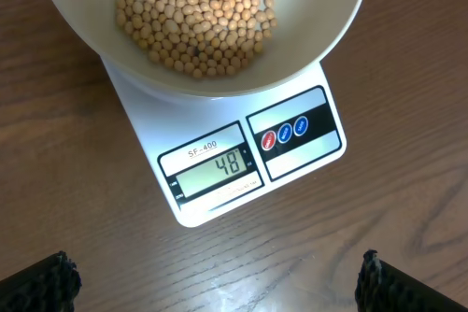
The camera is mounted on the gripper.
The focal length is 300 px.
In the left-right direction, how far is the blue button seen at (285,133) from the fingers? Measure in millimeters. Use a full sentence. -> Taken left-right from the claw, the blue button seen at (285,133) is located 52 millimeters to the right.
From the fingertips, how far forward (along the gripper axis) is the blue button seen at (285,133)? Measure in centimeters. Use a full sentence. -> Moving straight along its axis, the tool tip reaches the level of the blue button seen at (285,133) after 15.6 centimeters.
